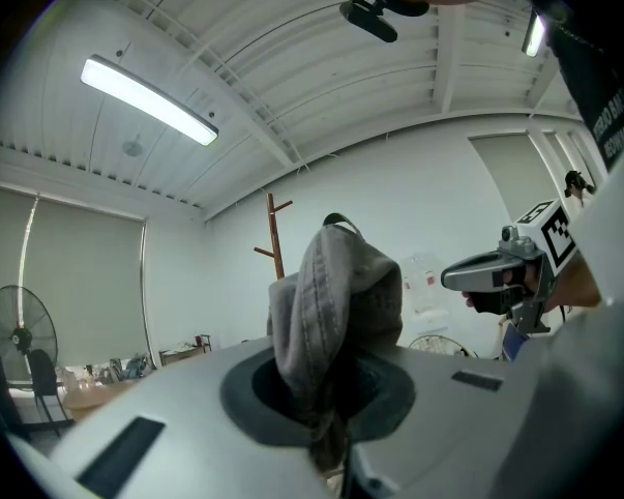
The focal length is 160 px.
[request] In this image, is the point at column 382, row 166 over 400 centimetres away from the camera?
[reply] no
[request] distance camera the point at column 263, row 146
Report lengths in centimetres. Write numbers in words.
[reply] one hundred sixty-two centimetres
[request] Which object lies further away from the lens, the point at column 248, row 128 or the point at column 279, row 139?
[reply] the point at column 279, row 139
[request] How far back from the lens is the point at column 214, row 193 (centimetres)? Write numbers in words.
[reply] two hundred seventeen centimetres
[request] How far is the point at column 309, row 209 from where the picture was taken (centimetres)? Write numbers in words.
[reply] one hundred eighty-two centimetres
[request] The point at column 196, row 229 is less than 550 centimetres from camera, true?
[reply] yes
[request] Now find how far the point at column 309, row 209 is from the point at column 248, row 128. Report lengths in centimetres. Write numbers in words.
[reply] one hundred six centimetres
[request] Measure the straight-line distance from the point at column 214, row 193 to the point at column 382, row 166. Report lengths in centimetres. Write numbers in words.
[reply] two hundred forty centimetres
